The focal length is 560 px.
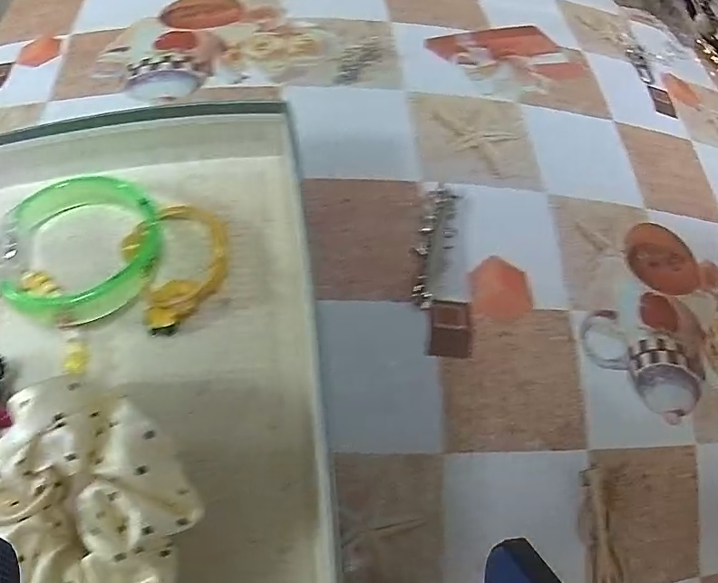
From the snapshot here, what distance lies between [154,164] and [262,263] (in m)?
0.077

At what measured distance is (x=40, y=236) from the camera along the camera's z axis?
23.0 cm

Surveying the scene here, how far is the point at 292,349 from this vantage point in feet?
0.727

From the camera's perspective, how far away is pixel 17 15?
0.307 metres

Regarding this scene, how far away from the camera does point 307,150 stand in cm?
27.1

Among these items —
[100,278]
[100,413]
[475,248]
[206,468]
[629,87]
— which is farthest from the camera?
[629,87]

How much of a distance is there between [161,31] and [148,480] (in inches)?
10.74

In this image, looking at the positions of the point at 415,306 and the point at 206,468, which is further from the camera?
the point at 415,306

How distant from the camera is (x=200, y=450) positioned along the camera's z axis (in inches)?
7.80

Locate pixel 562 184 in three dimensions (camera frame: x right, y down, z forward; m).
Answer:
(0.110, -0.059, 0.282)

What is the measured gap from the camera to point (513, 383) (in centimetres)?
23.1

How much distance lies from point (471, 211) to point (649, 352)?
4.33 inches

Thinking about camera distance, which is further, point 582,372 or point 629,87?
point 629,87

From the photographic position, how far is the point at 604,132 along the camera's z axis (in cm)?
30.7

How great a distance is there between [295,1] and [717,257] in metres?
0.296

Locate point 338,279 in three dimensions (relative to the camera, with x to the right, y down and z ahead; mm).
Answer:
(-9, -5, 241)

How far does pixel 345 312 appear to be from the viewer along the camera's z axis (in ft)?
0.771

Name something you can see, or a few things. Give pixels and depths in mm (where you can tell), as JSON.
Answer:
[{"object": "cream dotted scrunchie", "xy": [88, 512], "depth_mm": 153}, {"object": "tray", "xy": [308, 394]}, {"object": "yellow ring bracelet", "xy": [193, 254]}, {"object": "green bangle", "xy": [85, 254]}]
